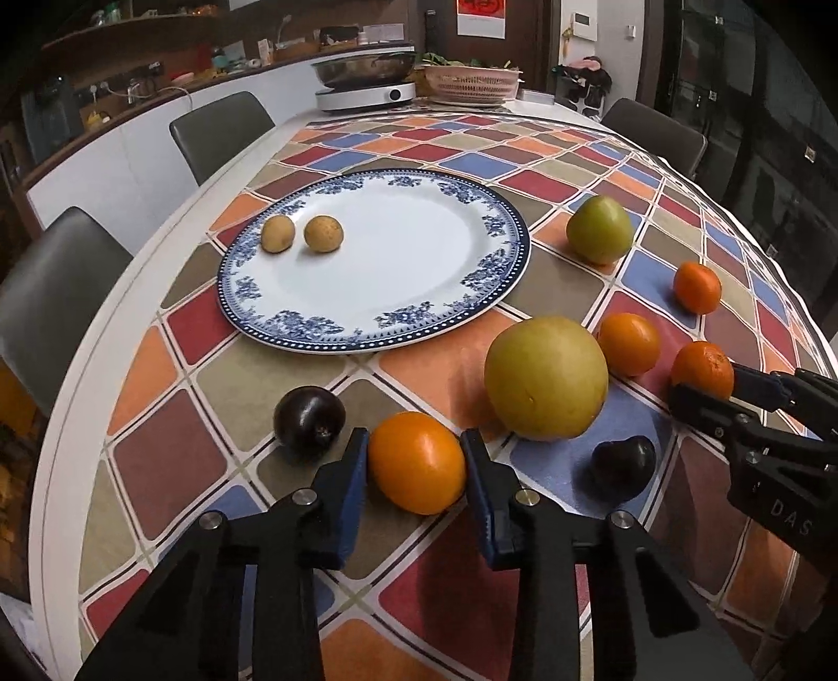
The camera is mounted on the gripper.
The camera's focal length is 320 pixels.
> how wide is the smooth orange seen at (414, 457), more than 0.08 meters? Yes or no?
no
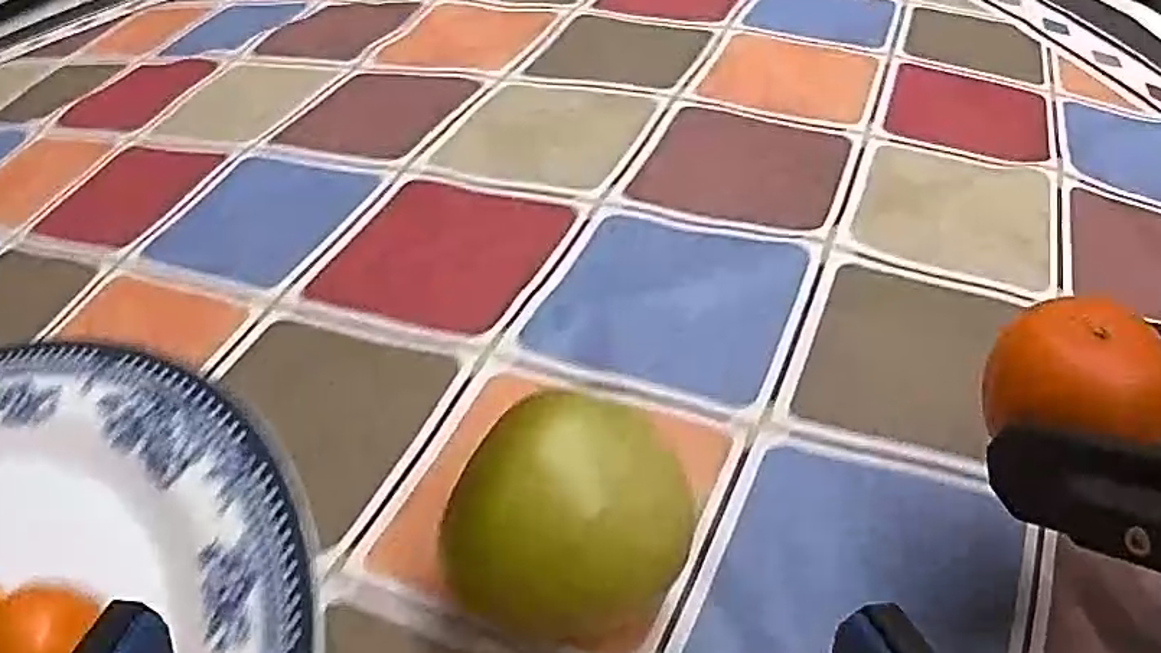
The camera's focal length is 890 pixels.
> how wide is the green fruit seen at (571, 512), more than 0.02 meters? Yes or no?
yes
